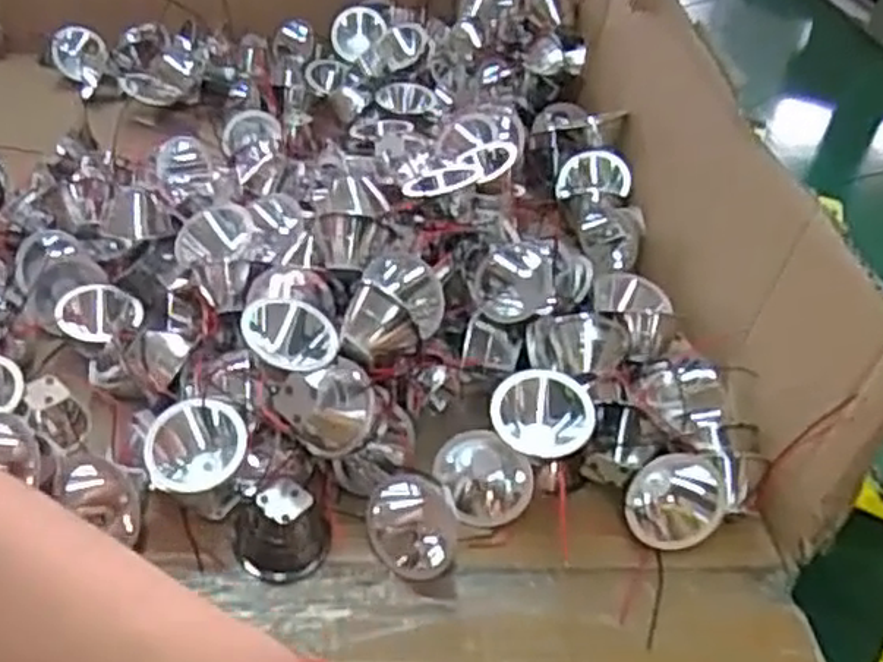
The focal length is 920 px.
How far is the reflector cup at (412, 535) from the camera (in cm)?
40.7
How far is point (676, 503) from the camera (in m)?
0.404
